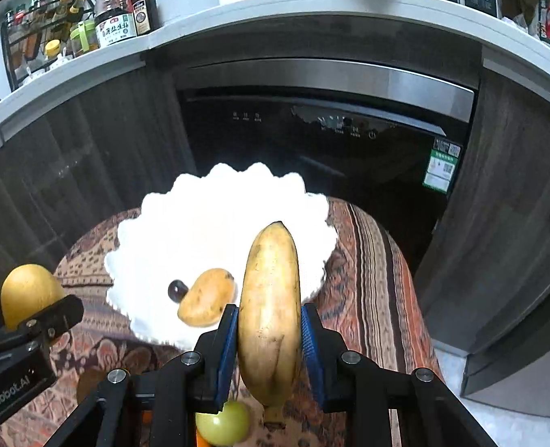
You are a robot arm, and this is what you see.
Seen from the camera, of pixel [175, 143] and pixel [423, 187] the further one is pixel [175, 143].
Of pixel [131, 128] and pixel [388, 195], the one sitting further away is pixel [131, 128].
Comparing pixel [164, 372] with pixel [241, 195], the object at greater depth is pixel [241, 195].
